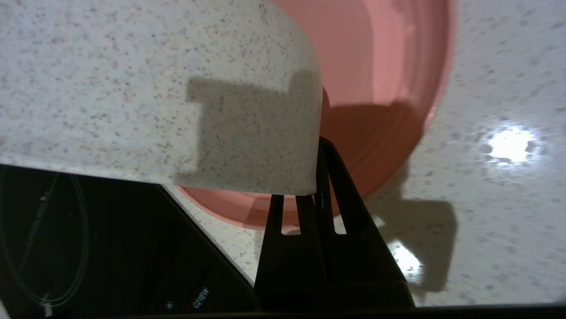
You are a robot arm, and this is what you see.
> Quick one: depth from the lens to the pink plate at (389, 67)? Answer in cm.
I'd say 16.2 centimetres.
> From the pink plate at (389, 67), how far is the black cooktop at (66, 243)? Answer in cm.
Roughly 33.3 centimetres.
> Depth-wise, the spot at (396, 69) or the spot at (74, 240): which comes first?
The closer one is the spot at (396, 69).
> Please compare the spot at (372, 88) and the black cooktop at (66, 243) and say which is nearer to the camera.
The spot at (372, 88) is nearer the lens.
